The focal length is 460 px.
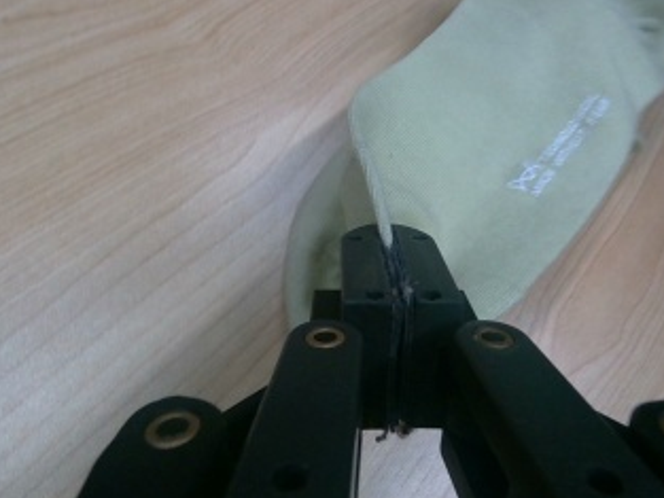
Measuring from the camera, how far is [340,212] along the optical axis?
15.1 cm

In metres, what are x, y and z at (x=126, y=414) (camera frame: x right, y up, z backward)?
(-0.055, -0.044, -0.122)

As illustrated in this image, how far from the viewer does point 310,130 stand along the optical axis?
173 mm

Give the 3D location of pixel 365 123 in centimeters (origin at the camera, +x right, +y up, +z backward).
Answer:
(1.0, 3.7, -13.7)

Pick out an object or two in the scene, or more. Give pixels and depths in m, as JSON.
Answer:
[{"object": "fabric", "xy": [484, 155], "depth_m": 0.160}]

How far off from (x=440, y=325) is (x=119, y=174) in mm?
120

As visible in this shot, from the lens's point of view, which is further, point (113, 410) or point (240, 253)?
point (240, 253)

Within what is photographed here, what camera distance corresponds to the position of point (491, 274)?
0.474 feet

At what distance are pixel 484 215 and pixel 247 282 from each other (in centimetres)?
8.1

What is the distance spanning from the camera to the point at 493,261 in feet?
0.48

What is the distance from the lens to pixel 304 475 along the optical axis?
0.163 ft

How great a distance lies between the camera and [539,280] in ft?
0.54

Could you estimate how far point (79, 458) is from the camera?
116 millimetres

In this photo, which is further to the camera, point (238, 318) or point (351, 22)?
point (351, 22)

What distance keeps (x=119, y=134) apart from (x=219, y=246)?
54mm

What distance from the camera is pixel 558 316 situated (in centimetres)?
15.9

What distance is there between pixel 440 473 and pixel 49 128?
0.16m
